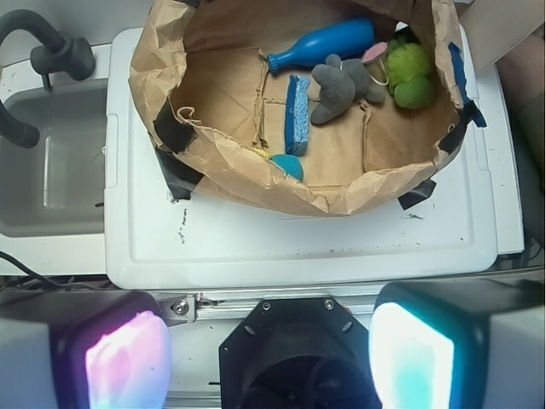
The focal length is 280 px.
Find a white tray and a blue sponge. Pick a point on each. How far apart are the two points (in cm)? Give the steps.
White tray: pixel (282, 248), depth ≈ 28.0 cm
Blue sponge: pixel (297, 114), depth ≈ 26.4 cm
Gap in the image plane ≈ 12.9 cm
Depth gap = 28.0 − 26.4 = 1.6 cm
Straight-line distance = √(gap in the image plane² + depth gap²) = √(12.9² + 1.6²) = 13.0 cm
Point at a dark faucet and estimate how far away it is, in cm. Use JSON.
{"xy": [51, 50], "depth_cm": 28.3}
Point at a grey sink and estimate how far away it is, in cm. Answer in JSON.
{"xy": [51, 162], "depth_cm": 38.9}
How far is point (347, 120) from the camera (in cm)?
28.9
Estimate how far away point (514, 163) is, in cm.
28.0
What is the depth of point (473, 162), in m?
0.281
